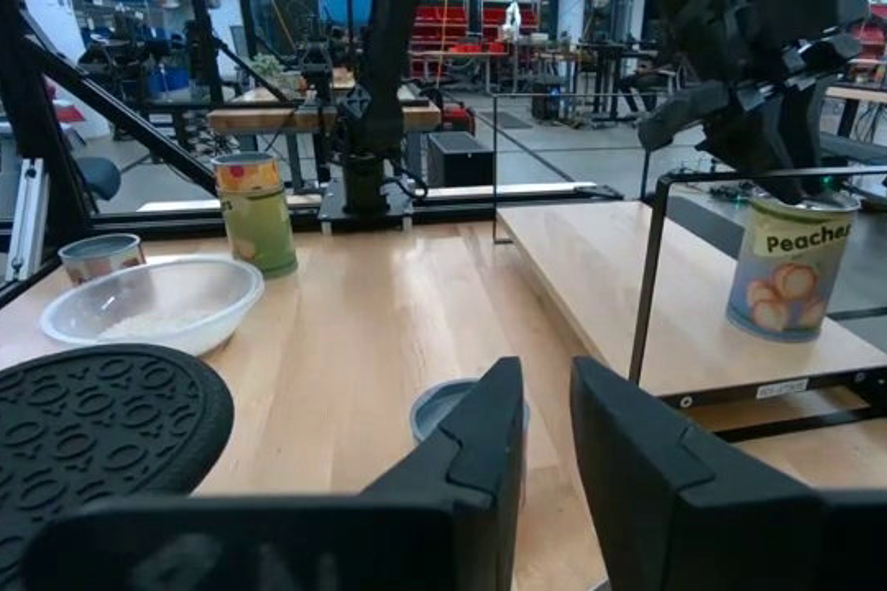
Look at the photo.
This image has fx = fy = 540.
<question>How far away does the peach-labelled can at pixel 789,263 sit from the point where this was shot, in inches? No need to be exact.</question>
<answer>Roughly 14 inches.</answer>
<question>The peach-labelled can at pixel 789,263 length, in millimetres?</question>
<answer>around 95 millimetres</answer>
